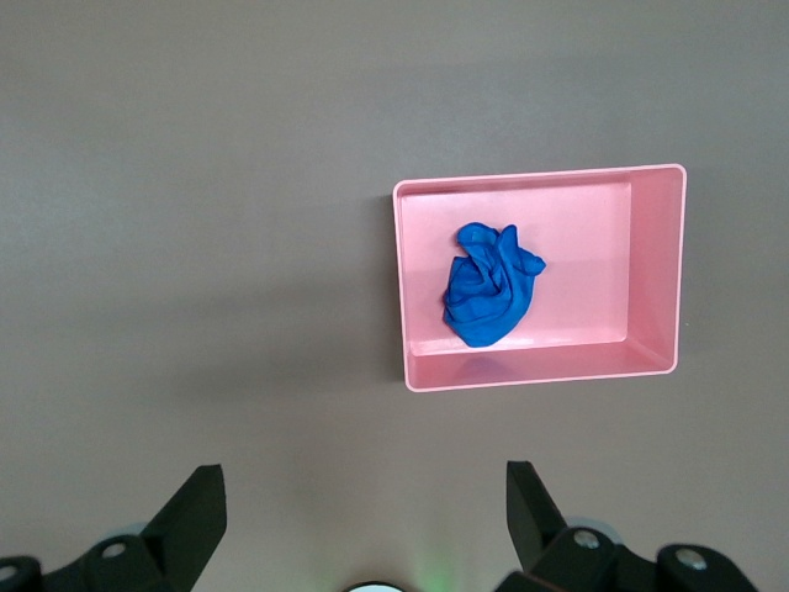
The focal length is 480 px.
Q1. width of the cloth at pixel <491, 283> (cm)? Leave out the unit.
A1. 10.7

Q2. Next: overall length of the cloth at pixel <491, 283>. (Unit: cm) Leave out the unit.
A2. 16.0

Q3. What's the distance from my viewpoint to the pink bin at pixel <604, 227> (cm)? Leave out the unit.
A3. 61.8

